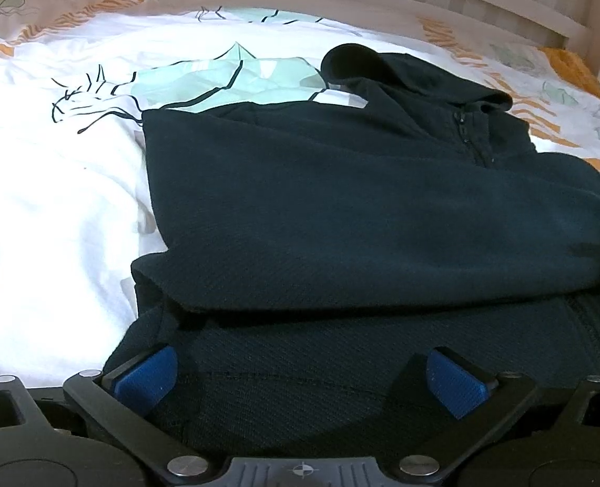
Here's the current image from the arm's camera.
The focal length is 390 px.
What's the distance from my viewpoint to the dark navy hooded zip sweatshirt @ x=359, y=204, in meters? 0.182 m
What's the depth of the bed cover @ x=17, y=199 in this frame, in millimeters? 182 mm
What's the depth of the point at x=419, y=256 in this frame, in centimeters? 16.2 cm
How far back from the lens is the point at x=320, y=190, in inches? 7.2 in
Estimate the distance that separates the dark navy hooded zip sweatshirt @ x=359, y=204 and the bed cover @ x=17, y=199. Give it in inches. 7.6 in
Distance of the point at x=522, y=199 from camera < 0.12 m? No
